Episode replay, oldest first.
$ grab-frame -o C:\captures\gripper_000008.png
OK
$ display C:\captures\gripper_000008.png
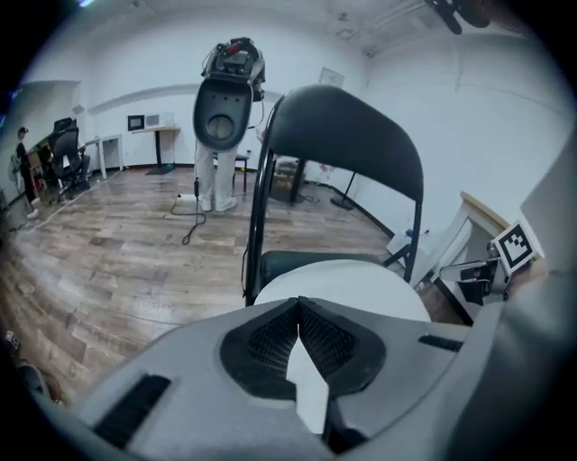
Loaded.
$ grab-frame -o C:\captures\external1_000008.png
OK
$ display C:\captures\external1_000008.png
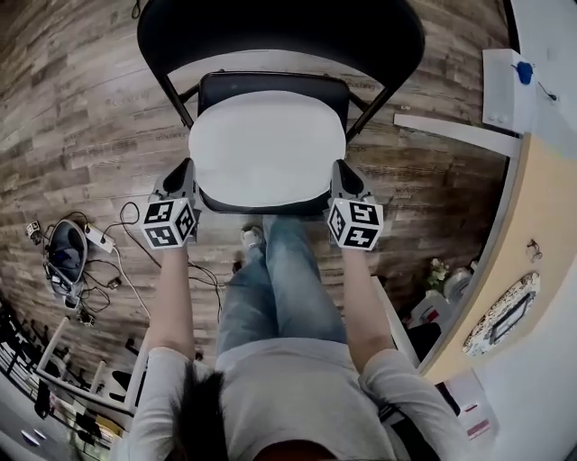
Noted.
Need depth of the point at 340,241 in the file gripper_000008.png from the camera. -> Measured from the camera, the point at 340,241 in the file gripper_000008.png is 46.0 inches away.
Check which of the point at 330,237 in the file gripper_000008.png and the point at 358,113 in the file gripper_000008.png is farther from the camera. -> Of the point at 330,237 in the file gripper_000008.png and the point at 358,113 in the file gripper_000008.png, the one with the larger depth is the point at 330,237 in the file gripper_000008.png.
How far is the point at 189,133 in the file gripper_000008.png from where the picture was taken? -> Along the camera's viewing axis, the point at 189,133 in the file gripper_000008.png is 66.5 inches out.
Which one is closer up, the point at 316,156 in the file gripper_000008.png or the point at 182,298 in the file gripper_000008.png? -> Of the point at 316,156 in the file gripper_000008.png and the point at 182,298 in the file gripper_000008.png, the lower depth value goes to the point at 316,156 in the file gripper_000008.png.
